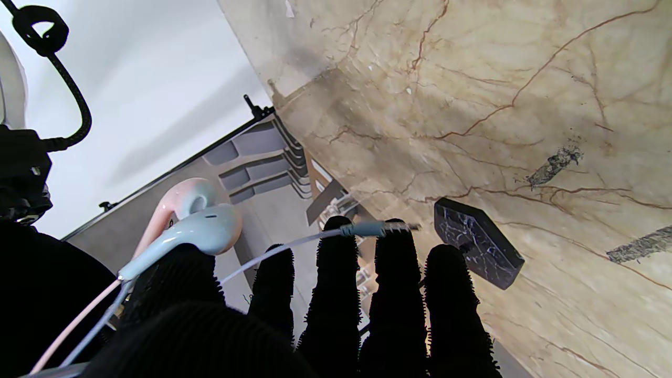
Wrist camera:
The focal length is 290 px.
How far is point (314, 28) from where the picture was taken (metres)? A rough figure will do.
0.31

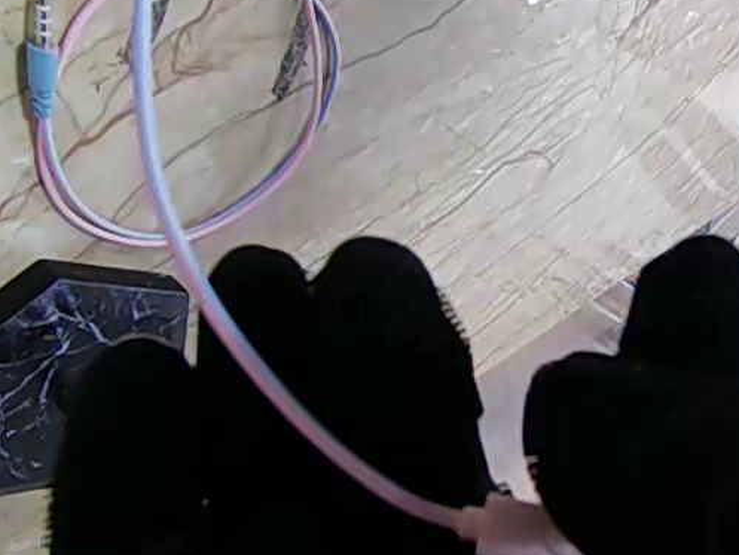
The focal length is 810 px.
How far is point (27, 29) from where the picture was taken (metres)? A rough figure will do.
0.21

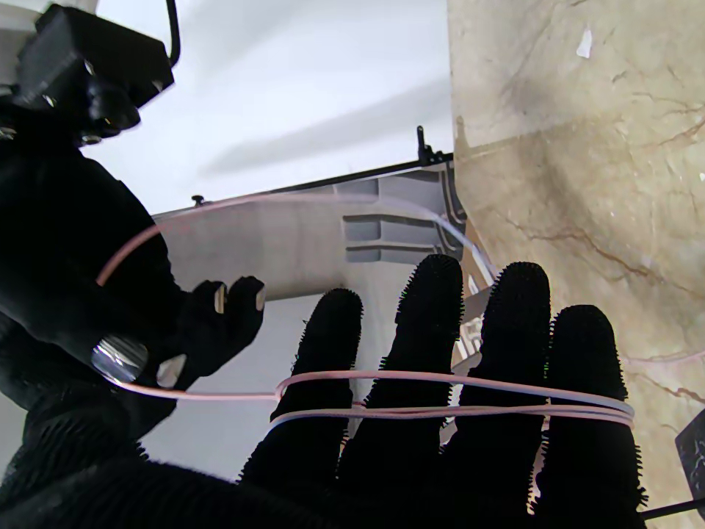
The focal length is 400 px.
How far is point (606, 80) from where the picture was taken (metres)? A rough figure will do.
0.29

